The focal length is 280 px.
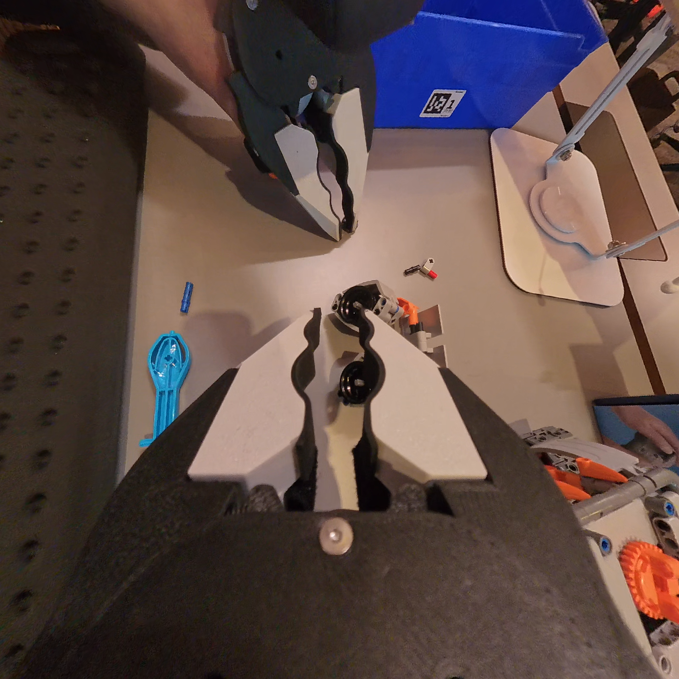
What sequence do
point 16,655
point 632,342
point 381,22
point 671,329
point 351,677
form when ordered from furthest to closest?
point 671,329
point 632,342
point 16,655
point 381,22
point 351,677

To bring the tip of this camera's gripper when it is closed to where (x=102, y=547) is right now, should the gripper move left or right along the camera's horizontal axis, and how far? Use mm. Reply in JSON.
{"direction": "left", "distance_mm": 43}

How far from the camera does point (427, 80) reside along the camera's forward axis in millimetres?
270

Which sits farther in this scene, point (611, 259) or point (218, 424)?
point (611, 259)

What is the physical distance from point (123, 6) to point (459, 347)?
1.078ft

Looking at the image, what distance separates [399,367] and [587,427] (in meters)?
0.306

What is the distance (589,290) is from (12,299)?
1.684 feet

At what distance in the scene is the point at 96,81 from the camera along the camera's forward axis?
0.223m

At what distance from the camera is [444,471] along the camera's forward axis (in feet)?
0.210

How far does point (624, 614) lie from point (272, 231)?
308 mm

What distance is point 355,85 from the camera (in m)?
0.183

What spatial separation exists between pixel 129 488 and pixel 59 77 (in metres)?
0.325

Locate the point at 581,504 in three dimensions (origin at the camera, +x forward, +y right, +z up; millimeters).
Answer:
(132, 112, -76)

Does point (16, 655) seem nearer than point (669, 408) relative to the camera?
Yes

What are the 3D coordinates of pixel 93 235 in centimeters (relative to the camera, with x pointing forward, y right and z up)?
(19.5, -16.9, 7.1)

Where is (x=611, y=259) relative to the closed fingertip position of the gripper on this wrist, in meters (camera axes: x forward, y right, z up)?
(0.198, 0.334, 0.083)

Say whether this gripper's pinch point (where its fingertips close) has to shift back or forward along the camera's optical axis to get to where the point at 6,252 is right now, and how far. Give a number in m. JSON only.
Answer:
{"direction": "forward", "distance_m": 0.027}

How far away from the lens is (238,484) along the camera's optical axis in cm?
6.2

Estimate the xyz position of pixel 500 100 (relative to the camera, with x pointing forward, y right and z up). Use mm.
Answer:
(316, 178, 265)

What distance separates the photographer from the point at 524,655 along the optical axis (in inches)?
1.49

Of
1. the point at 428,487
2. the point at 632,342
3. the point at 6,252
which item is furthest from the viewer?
the point at 632,342

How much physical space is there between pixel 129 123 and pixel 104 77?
3.9cm

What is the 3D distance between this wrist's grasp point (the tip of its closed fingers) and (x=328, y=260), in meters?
0.121

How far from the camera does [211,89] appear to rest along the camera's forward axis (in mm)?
178

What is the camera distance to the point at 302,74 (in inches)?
6.32

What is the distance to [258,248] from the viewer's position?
0.246 meters
